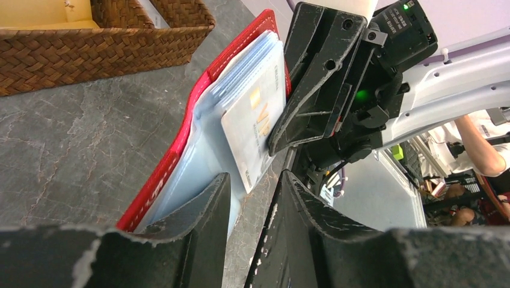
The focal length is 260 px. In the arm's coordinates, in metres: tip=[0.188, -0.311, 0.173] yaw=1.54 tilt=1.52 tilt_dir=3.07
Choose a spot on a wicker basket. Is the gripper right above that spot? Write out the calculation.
Wicker basket: pixel (50, 58)
Where the gripper would land: (242, 185)
Offset right in the picture ≈ -0.133 m
Offset up in the picture ≈ 0.115 m
Picture right, in the arm's axes = (cos(yaw), sin(yaw)) = (cos(1.54), sin(1.54)) = (0.031, 1.000)
Picture up, in the arm's axes = (-sin(yaw), cos(yaw)) = (-1.000, 0.031)
Move = offset right × picture right + offset up × picture up = -0.133 × (0.031, 1.000) + 0.115 × (-1.000, 0.031) = (-0.119, -0.129) m
New position = tip + move = (0.188, -0.311) + (-0.119, -0.129) = (0.069, -0.440) m
Distance to move = √((-0.119)² + (-0.129)²) = 0.176 m
Lined up (within 0.02 m)? 0.176 ≥ 0.02, so no
